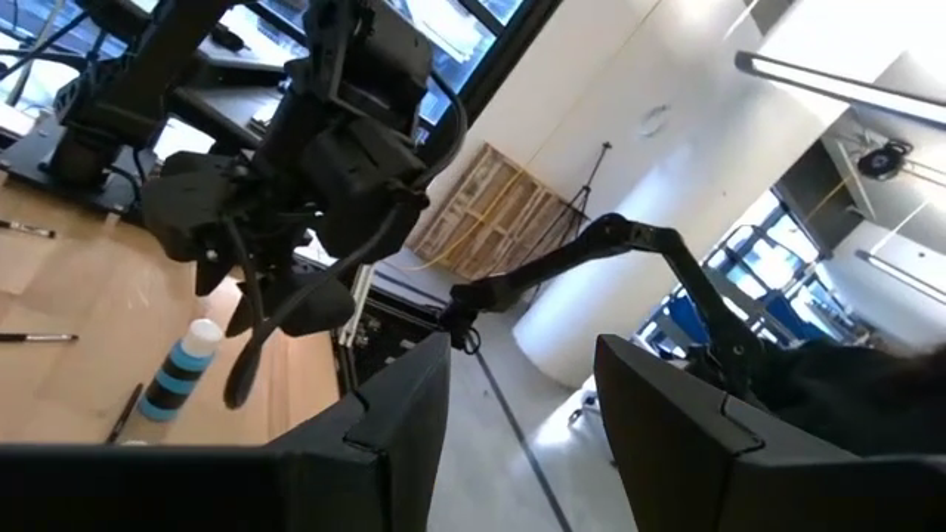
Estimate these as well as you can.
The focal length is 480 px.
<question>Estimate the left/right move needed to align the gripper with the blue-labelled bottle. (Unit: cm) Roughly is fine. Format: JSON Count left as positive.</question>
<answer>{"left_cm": 26}</answer>
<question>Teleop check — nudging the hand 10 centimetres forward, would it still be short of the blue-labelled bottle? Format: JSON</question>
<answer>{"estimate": true}</answer>
